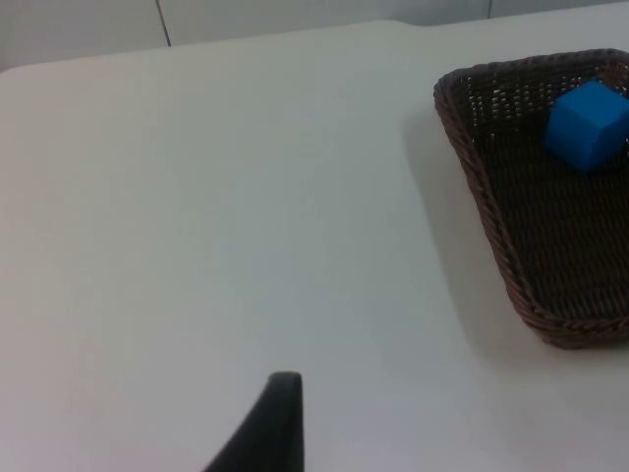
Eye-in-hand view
* **measured depth of the large blue block seen at <586, 126>:** 19.6 in
* **depth offset the surface at <321, 154> relative to the surface at <89, 418>:** 6.4 in
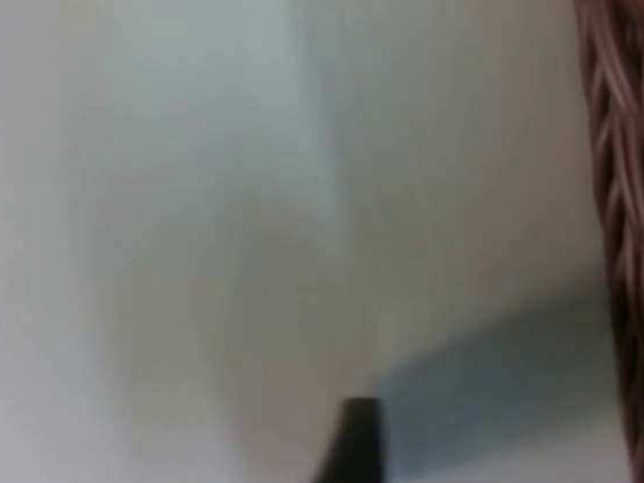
* **measured depth of the surface at <398, 115>:** 4.4 in
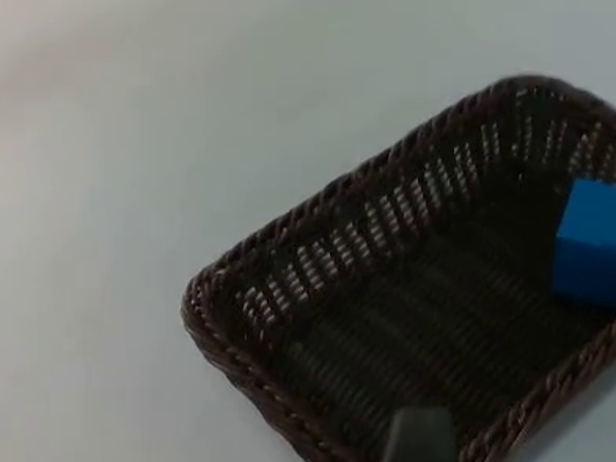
* **measured depth of the surface at <285, 137>:** 28.4 in
